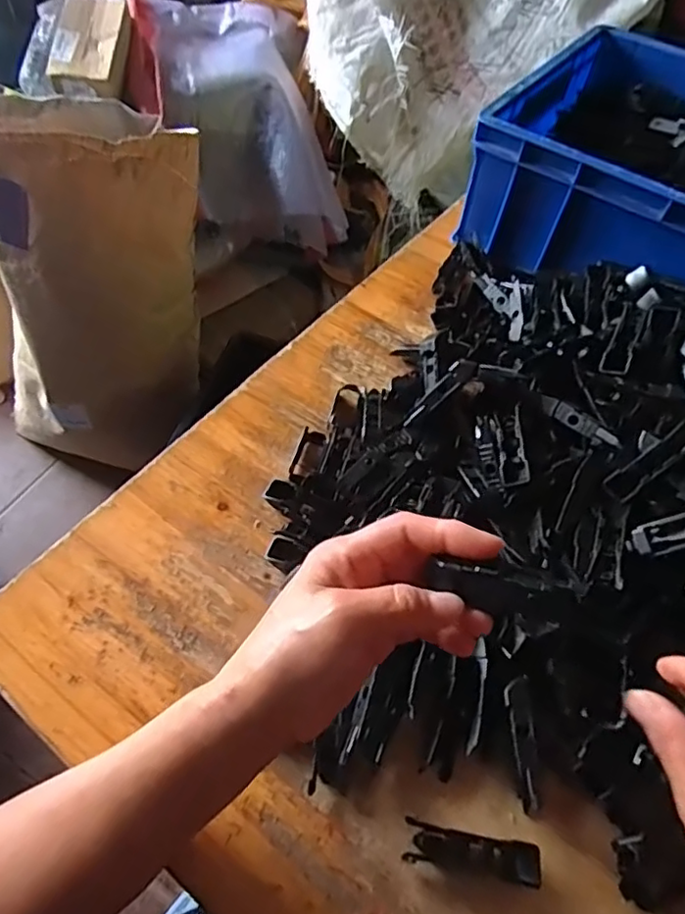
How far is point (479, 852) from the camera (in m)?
0.304
